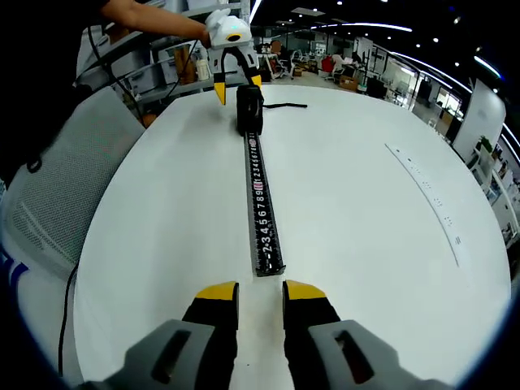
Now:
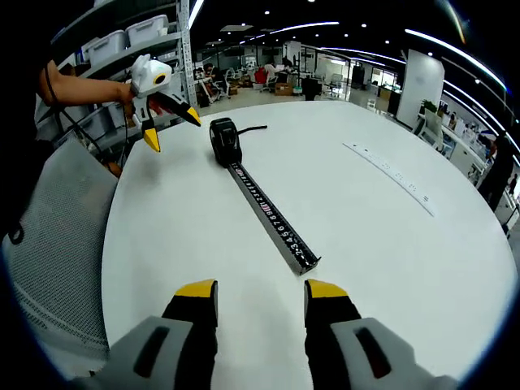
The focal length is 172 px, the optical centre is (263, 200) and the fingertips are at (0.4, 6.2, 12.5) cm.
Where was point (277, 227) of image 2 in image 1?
[258, 211]
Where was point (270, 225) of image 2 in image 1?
[252, 206]
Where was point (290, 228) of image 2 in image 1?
[272, 217]
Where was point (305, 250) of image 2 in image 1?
[275, 250]
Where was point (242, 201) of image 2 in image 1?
[241, 173]
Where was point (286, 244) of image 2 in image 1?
[257, 234]
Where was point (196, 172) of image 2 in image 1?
[214, 135]
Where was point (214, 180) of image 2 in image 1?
[227, 147]
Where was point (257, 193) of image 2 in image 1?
[257, 168]
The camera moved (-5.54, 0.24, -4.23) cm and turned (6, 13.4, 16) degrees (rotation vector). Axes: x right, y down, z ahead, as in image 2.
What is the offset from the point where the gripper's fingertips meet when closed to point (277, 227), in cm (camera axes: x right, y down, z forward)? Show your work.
In image 1: (258, 211)
Lens distortion: small
Without the rotation = (258, 211) rotated by (-6, -13.4, -16) degrees = (223, 237)
Parallax in x = 223 − 277 = -54 px
Pixels from centre = 223 − 263 = -40 px
Depth = (focal length × move right − pixels from centre × move ahead) ÷ parallax = (172 × (-5.54) − (-40) × (-4.23)) ÷ (-54) = (-952.88 − 169.2) ÷ (-54) = -1122.08 ÷ (-54) = 20.8 cm
Right of the camera = (x − centre x) × depth ÷ focal length = (277 − 263) × 20.8 ÷ 172 = 1.7 cm
Down from the camera = (y − centre y) × depth ÷ focal length = (227 − 200) × 20.8 ÷ 172 = 3.3 cm
Offset = (right, down, depth) − fingertips = (1.7, 3.3, 20.8) − (0.4, 6.2, 12.5) = (1.3, -2.9, 8.3) cm
Between the fingers? no
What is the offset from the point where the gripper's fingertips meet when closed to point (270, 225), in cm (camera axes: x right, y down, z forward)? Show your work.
In image 1: (252, 206)
Lens distortion: small
Without the rotation = (252, 206) rotated by (-6, -13.4, -16) degrees = (215, 233)
Parallax in x = 215 − 270 = -55 px
Pixels from centre = 215 − 263 = -48 px
Depth = (focal length × move right − pixels from centre × move ahead) ÷ parallax = (172 × (-5.54) − (-48) × (-4.23)) ÷ (-55) = (-952.88 − 203.04) ÷ (-55) = -1155.92 ÷ (-55) = 21.0 cm
Right of the camera = (x − centre x) × depth ÷ focal length = (270 − 263) × 21.0 ÷ 172 = 0.9 cm
Down from the camera = (y − centre y) × depth ÷ focal length = (225 − 200) × 21.0 ÷ 172 = 3.1 cm
Offset = (right, down, depth) − fingertips = (0.9, 3.1, 21.0) − (0.4, 6.2, 12.5) = (0.5, -3.1, 8.5) cm
Between the fingers? no
